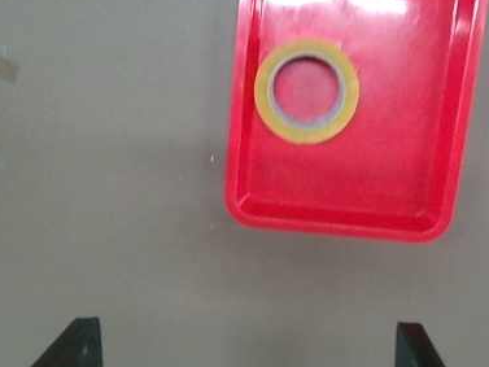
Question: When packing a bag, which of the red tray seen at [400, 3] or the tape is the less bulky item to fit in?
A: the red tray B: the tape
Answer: B

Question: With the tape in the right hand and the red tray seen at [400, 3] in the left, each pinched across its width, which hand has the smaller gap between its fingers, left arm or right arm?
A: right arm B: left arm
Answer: A

